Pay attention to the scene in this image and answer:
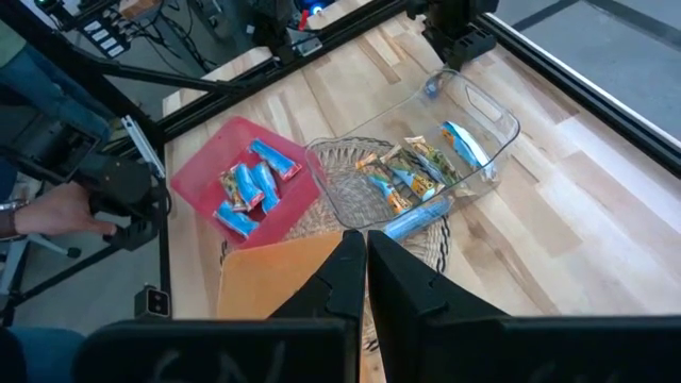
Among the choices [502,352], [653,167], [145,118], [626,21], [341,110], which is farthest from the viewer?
[626,21]

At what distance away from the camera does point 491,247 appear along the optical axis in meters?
0.45

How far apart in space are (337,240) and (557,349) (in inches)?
17.14

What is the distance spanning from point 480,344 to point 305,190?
20.16 inches

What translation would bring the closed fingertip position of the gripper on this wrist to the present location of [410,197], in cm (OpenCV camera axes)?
(9.3, -0.7, 39.3)

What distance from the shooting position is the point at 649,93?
1388mm

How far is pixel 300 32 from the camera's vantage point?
0.80 meters

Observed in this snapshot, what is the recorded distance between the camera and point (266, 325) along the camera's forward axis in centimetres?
3.4

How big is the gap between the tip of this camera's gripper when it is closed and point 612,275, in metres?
0.42

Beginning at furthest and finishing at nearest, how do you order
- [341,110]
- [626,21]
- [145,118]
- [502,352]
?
[626,21] → [145,118] → [341,110] → [502,352]

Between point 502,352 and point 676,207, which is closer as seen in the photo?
point 502,352

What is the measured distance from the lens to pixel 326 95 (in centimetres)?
72.4

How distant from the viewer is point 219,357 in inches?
1.35

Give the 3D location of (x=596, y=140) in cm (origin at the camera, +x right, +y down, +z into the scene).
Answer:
(36.0, -6.8, 47.9)

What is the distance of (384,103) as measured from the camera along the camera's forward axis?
0.65 meters

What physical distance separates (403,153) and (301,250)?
22.2cm

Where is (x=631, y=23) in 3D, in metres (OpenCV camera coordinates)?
(1.369, -0.772, 1.602)

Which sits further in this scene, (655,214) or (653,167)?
(653,167)

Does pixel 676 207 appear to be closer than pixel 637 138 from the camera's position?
Yes

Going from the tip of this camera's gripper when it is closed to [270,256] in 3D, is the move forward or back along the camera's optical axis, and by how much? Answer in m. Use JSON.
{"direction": "forward", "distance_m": 0.389}

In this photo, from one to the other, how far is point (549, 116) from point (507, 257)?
0.24 m

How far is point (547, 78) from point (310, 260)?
0.48 m

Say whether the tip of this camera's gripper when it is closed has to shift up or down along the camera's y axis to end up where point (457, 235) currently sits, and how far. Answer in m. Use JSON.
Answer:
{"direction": "down", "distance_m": 0.045}

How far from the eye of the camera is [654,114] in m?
1.34

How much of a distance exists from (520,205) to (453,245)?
0.346 ft

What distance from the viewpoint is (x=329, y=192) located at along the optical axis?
1.905ft

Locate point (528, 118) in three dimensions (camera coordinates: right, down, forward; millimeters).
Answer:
(294, -110, 533)
